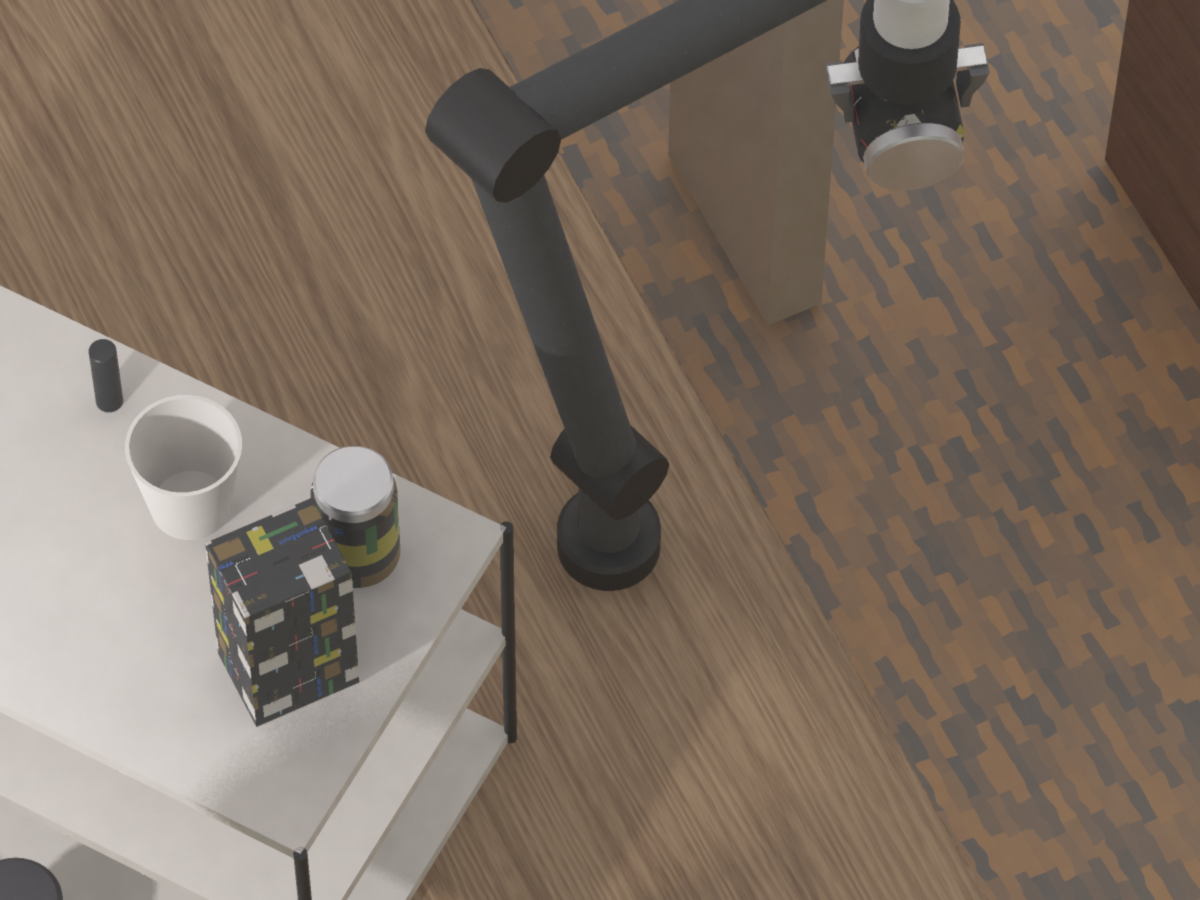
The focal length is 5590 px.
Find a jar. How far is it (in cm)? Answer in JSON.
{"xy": [360, 511], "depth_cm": 394.8}
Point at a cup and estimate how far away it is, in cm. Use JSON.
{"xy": [185, 463], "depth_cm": 407.9}
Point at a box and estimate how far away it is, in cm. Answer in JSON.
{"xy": [283, 611], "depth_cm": 386.1}
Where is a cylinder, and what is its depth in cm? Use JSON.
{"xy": [105, 375], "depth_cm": 406.8}
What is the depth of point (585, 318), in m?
4.05
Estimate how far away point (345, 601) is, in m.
3.89
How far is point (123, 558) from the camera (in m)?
4.05
